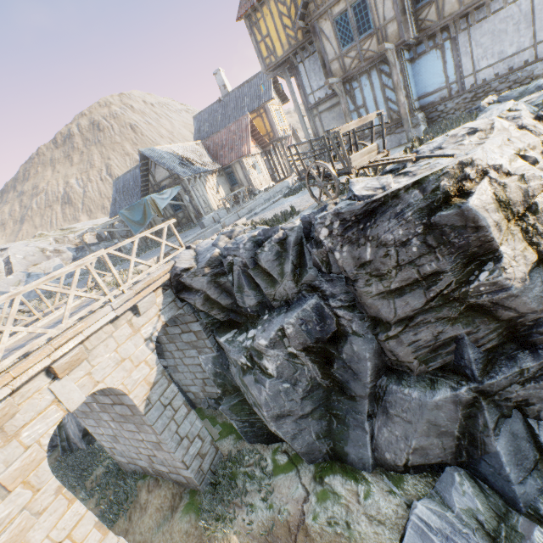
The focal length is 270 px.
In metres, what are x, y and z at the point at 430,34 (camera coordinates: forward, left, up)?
(12.43, -7.28, 10.86)

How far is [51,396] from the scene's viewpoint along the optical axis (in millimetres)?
5496

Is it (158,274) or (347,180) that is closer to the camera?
(158,274)

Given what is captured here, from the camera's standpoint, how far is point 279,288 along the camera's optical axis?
22.7ft

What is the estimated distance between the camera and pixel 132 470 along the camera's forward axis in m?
9.59

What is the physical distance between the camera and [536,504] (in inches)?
223

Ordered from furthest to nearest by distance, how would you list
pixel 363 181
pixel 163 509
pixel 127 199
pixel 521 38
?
pixel 127 199 → pixel 521 38 → pixel 163 509 → pixel 363 181

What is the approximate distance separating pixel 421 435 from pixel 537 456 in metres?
2.47

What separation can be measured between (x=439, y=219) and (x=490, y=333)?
2.98 metres

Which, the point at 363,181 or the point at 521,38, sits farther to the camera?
the point at 521,38

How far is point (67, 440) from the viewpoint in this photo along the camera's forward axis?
13.5m

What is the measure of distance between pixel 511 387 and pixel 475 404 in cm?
83

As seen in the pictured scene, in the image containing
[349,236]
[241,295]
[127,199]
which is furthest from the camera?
[127,199]

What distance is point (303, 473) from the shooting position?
7781 millimetres

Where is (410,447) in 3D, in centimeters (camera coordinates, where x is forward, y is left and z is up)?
(645, -330, -418)

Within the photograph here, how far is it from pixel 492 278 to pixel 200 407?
11493 mm

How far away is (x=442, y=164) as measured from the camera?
5.20m

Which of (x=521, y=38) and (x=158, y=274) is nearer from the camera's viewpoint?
(x=158, y=274)

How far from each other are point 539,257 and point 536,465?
4.59m

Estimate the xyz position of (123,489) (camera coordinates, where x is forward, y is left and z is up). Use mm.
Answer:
(9352, 5100, -7496)

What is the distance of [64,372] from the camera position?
562 centimetres

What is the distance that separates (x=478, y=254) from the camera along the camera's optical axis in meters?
5.18

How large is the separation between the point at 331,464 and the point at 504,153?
861 cm
